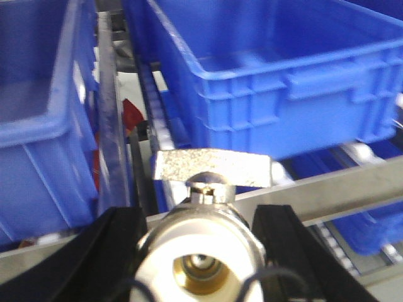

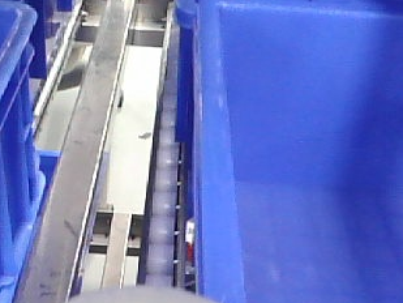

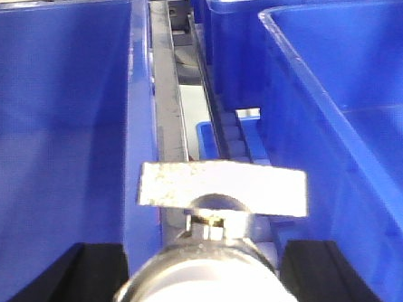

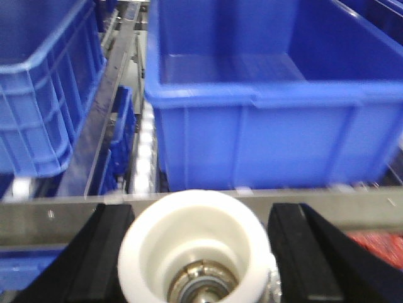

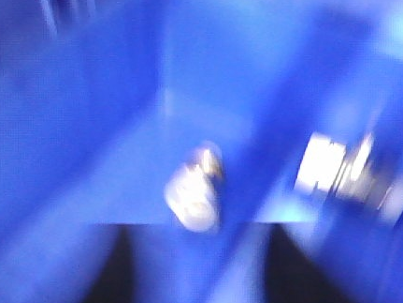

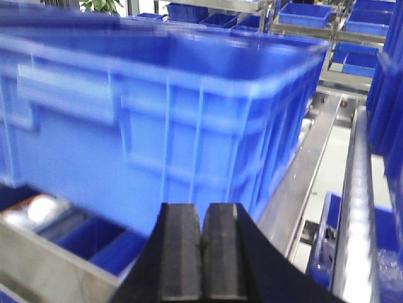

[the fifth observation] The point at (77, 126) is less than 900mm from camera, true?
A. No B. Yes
B.
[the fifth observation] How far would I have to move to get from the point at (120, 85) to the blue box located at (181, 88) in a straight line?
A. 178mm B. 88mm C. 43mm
B.
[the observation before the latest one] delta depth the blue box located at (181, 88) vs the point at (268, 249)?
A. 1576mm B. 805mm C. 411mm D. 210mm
C.
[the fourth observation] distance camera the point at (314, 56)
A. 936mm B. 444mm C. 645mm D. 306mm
C.
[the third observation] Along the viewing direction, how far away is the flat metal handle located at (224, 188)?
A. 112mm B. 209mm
A.
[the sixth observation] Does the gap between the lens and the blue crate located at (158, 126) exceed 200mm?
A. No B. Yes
B.
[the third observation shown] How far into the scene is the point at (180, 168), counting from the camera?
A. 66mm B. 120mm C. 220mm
B.
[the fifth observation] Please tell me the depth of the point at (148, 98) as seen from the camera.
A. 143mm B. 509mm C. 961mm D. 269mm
B.
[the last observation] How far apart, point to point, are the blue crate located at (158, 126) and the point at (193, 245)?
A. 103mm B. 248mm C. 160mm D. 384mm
C.
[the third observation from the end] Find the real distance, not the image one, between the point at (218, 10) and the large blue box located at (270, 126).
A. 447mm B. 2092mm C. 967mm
A.
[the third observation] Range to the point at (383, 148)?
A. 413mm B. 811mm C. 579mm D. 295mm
C.
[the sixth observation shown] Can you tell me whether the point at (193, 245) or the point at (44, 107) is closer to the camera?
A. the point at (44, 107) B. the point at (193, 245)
B.
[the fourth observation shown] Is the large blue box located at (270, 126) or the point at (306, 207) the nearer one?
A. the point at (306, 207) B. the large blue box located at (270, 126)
A.
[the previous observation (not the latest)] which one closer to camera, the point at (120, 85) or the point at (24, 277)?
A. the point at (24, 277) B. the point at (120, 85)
A.
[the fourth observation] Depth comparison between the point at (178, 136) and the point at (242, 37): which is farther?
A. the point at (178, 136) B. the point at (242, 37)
B.
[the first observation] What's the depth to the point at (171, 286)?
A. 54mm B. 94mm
B.
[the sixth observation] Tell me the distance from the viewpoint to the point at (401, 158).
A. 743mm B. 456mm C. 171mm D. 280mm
B.
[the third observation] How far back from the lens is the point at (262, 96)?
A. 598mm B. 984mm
A.
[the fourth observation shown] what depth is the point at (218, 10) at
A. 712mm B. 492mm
A.
